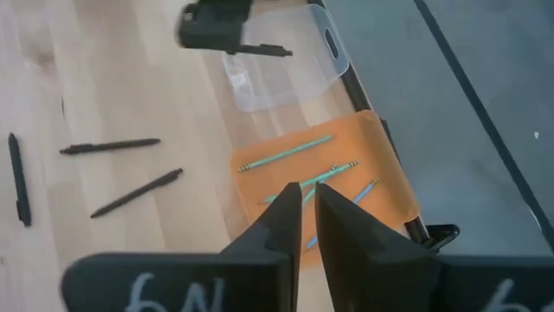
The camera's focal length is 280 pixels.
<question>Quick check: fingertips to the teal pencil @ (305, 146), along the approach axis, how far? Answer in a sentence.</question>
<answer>Looking down the gripper's axis, the fingertips are behind the teal pencil @ (305, 146) by 36.6 cm.</answer>
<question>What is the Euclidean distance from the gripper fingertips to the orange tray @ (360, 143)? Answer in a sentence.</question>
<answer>The Euclidean distance from the gripper fingertips to the orange tray @ (360, 143) is 41.8 cm.</answer>
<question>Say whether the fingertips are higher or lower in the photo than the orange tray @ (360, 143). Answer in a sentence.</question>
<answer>In the photo, the fingertips appear lower than the orange tray @ (360, 143).</answer>
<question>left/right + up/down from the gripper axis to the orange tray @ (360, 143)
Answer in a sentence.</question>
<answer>In the gripper frame, pointing the fingers straight at the orange tray @ (360, 143) calls for a shift of 14.0 cm to the right and 10.2 cm down.</answer>
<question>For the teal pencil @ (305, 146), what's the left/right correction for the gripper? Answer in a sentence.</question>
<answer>Seen from the wrist camera, the teal pencil @ (305, 146) is offset from the fingertips by 3.9 cm to the right.</answer>
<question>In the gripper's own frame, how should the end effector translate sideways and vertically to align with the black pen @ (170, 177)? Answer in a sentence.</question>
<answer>Aligning the claw with the black pen @ (170, 177) in the gripper's frame takes 17.8 cm to the left and 13.3 cm down.</answer>
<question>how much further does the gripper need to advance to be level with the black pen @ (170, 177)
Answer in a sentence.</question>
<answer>Moving straight along its axis, the tool tip reaches the level of the black pen @ (170, 177) after 30.4 cm.</answer>
